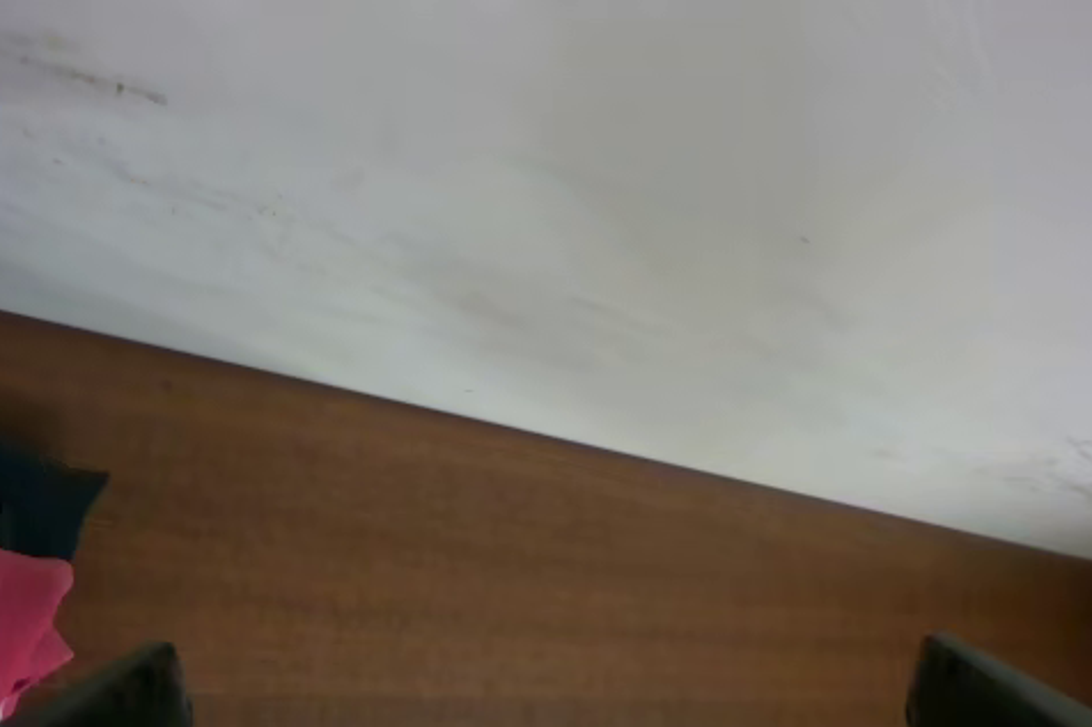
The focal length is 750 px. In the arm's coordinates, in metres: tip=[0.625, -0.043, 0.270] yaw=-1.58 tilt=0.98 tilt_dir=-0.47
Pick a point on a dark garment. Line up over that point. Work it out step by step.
Dark garment: at (14, 501)
Where the gripper would land: (179, 699)
Offset right in the picture ≈ -0.074 m
Offset up in the picture ≈ 0.064 m
Picture right, in the arm's axes = (cos(yaw), sin(yaw)) = (cos(-1.58), sin(-1.58)) = (-0.009, -1.000)
Picture up, in the arm's axes = (-sin(yaw), cos(yaw)) = (1.000, -0.009)
Move = offset right · picture right + offset up · picture up = -0.074 · (-0.009, -1.000) + 0.064 · (1.000, -0.009) = (0.065, 0.073) m
New position = tip + move = (0.625, -0.043) + (0.065, 0.073) = (0.690, 0.030) m
Length of the move = √(0.065² + 0.073²) = 0.098 m
Lined up to begin with (within 0.02 m)? 0.098 ≥ 0.02, so no
